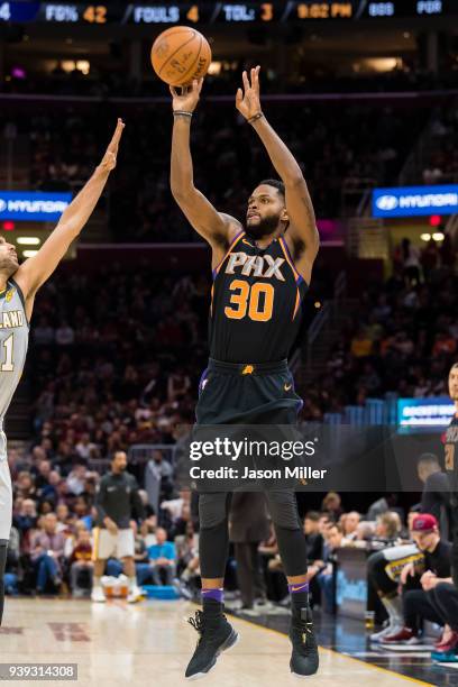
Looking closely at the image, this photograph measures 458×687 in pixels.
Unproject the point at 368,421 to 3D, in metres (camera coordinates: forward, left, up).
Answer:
(21.48, -2.43, -1.35)

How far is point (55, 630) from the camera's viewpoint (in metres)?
13.0

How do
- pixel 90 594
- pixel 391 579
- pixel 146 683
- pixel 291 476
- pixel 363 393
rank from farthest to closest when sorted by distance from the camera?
pixel 363 393
pixel 90 594
pixel 391 579
pixel 146 683
pixel 291 476

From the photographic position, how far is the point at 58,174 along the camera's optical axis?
3253 centimetres

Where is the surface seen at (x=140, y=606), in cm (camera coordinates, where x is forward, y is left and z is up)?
(1675, 119, -356)

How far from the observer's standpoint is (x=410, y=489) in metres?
19.7

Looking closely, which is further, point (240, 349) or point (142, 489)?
point (142, 489)

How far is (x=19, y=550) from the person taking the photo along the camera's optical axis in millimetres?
18906

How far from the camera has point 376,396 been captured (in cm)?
2409

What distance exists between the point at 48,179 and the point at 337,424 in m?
13.3

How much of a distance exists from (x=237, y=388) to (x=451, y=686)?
3.80 meters

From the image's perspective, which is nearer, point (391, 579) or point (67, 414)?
point (391, 579)

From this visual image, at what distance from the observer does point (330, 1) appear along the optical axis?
108 ft

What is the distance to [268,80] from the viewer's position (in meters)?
35.0

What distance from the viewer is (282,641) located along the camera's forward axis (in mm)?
12188

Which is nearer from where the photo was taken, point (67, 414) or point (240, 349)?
point (240, 349)

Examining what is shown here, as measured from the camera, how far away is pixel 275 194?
7.05 m

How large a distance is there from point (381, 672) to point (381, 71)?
1280 inches

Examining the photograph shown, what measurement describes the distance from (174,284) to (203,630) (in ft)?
81.6

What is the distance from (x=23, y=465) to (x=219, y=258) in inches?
622

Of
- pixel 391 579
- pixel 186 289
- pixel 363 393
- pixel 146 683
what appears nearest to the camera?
pixel 146 683

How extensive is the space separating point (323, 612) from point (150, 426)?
9.60 metres

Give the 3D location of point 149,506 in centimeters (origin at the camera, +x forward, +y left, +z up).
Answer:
(2025, 129, -267)
